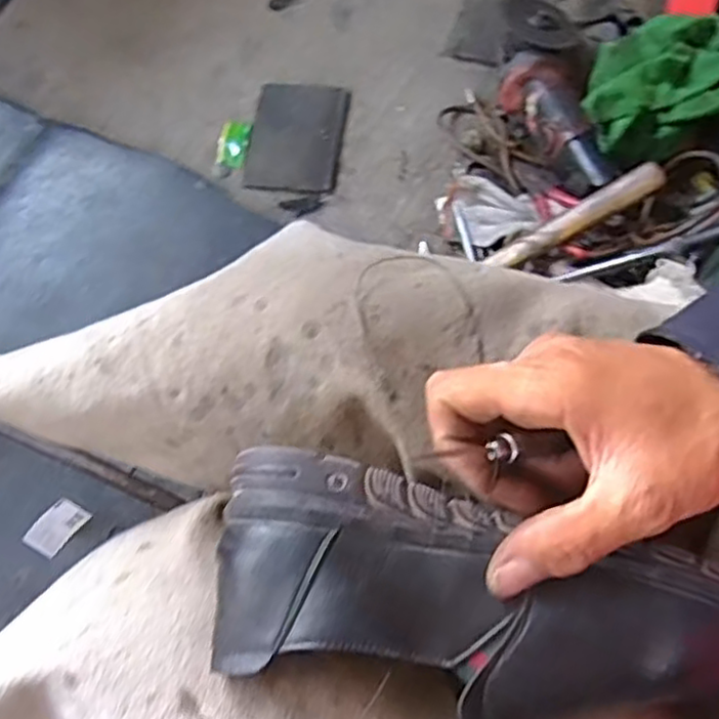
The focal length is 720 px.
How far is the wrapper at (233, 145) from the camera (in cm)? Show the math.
Edge pixels: (238, 121), (227, 170)
Real size ~ 6.3 cm
Size in the image = sqrt((238 - 227)**2 + (170 - 121)**2) = 50 px
Depth = focal length * real size / size in the image = 720 * 6.3 / 50 = 90.7 cm
